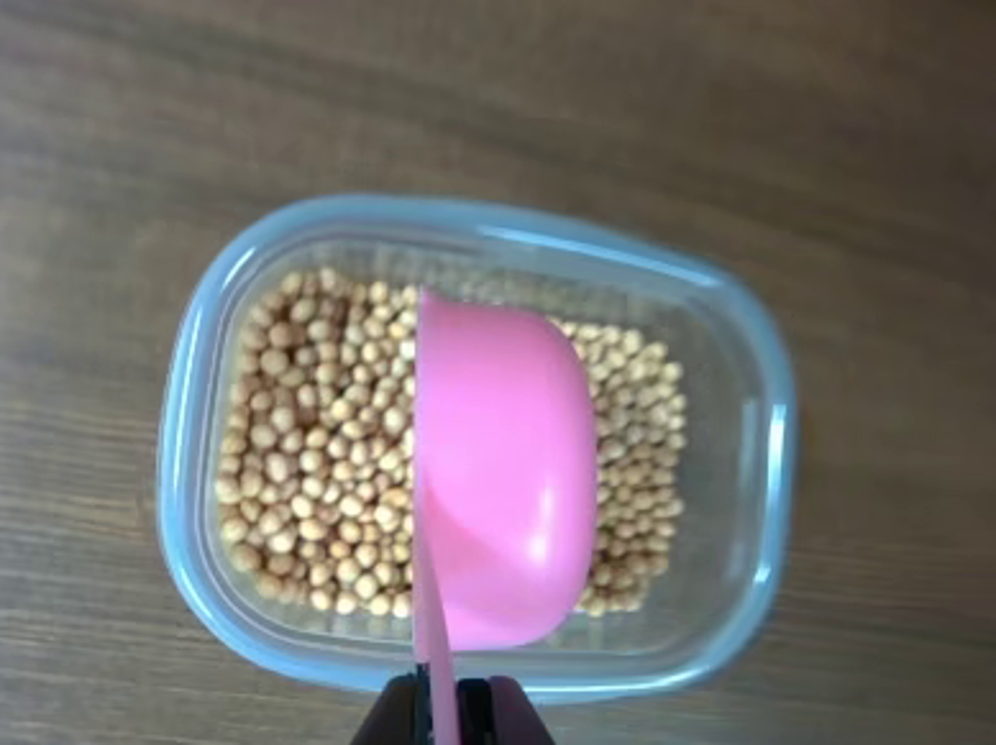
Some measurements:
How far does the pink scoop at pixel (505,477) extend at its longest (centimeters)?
Approximately 6.3 centimetres.
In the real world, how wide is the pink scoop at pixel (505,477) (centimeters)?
Around 3.2 centimetres across.
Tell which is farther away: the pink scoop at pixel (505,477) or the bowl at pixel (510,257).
Farther: the bowl
